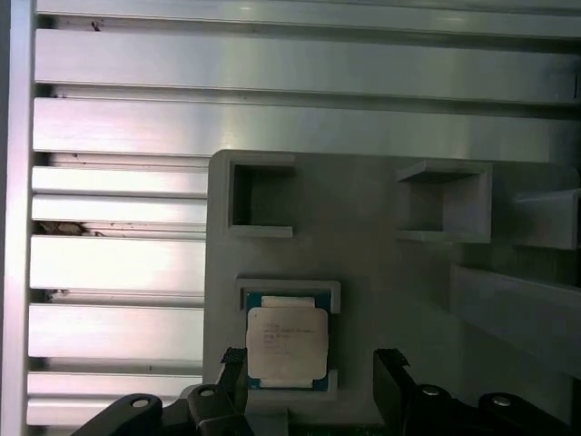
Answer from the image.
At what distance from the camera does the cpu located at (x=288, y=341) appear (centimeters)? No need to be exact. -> 19
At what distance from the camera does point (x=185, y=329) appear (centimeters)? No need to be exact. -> 21
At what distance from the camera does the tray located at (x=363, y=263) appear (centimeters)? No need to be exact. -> 20
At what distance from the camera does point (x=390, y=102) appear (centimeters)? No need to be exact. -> 21
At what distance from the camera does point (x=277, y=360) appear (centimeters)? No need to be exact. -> 19
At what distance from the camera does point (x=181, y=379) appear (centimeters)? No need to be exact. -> 21
